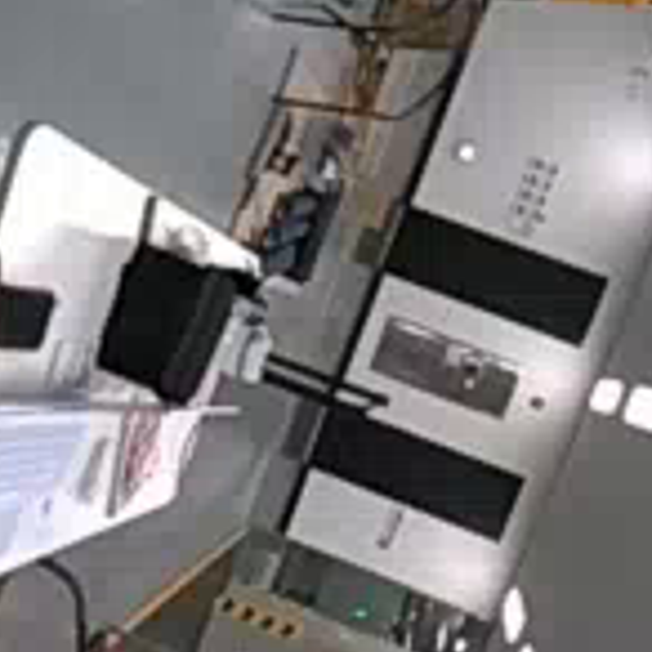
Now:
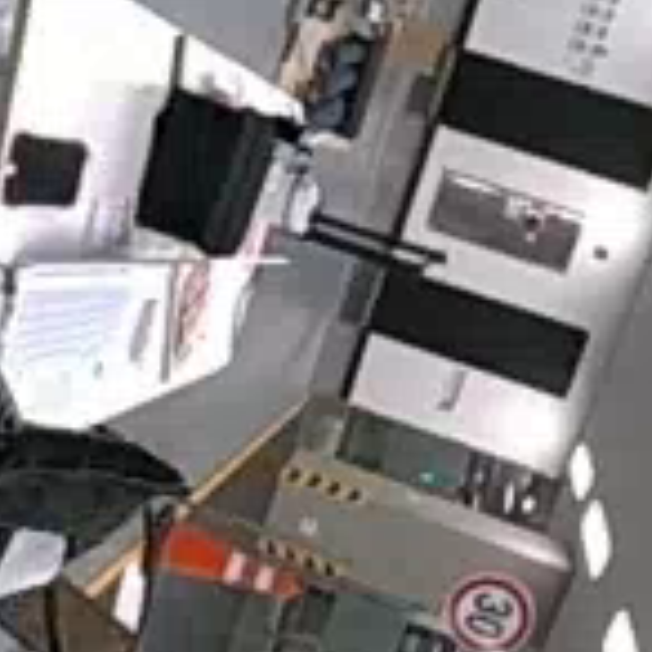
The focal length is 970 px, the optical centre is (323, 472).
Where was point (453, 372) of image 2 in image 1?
[390, 511]
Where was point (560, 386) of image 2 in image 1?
[495, 529]
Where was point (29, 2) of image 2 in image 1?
[15, 165]
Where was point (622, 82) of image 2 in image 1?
[560, 246]
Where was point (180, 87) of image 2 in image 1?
[148, 242]
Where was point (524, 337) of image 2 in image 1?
[461, 480]
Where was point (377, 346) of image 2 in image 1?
[317, 481]
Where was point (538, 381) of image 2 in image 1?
[473, 524]
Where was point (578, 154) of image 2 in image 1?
[517, 308]
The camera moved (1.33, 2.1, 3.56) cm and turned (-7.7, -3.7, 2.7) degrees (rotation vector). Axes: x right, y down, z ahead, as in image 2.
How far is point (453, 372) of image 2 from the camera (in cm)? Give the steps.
Match in image 1: (390, 511)
Lens distortion: small
Corrected for the turn = (390, 511) rotated by (7.7, 3.7, -2.7) degrees = (452, 375)
Parallax in y = 375 - 372 = 3 px, too small to triangulate
Depth ≈ 936.0 cm
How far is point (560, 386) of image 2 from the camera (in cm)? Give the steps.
Match in image 1: (495, 529)
Lens distortion: small
Corrected for the turn = (495, 529) rotated by (7.7, 3.7, -2.7) degrees = (560, 389)
Parallax in y = 389 - 386 = 3 px, too small to triangulate
Depth ≈ 920.2 cm
